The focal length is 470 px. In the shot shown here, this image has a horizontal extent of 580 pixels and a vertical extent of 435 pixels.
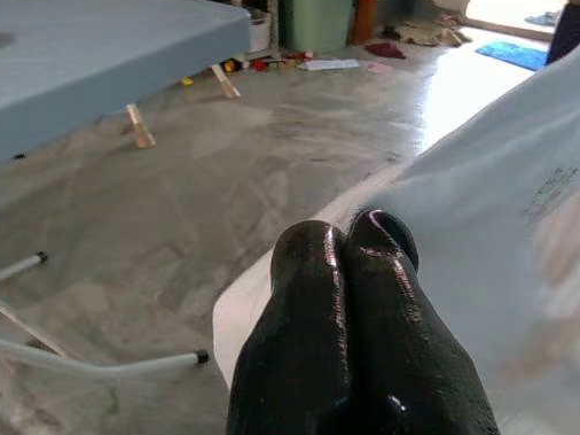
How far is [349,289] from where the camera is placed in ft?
0.244

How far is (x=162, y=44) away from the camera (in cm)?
49.4

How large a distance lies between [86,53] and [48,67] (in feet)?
0.147

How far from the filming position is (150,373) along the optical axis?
0.950 meters

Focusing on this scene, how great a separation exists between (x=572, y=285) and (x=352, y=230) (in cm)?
10.3

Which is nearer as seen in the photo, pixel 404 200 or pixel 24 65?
pixel 404 200

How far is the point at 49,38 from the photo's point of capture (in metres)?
0.494

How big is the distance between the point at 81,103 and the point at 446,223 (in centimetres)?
40.0

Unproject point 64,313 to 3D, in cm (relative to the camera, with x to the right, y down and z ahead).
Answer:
(-50.8, 21.8, 105.5)

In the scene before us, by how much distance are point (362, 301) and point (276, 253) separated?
0.024 m

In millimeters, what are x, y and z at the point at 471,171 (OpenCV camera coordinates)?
(48, -12, 119)

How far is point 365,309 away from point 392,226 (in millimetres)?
33

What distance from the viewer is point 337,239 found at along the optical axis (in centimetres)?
8.8

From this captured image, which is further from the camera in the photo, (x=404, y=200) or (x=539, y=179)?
(x=539, y=179)

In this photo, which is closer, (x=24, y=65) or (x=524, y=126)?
(x=524, y=126)

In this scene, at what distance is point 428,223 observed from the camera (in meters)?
0.116

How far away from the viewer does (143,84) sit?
18.90 inches

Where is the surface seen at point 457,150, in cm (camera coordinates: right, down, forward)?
(4.3, -1.7, 11.6)

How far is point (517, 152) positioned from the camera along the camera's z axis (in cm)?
12.6

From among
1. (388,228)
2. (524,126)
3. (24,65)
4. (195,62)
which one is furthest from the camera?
(195,62)

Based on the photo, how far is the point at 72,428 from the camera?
86.3cm

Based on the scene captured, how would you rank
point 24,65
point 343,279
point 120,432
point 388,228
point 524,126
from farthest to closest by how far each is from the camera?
point 120,432 → point 24,65 → point 524,126 → point 388,228 → point 343,279

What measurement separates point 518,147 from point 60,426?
3.209 feet
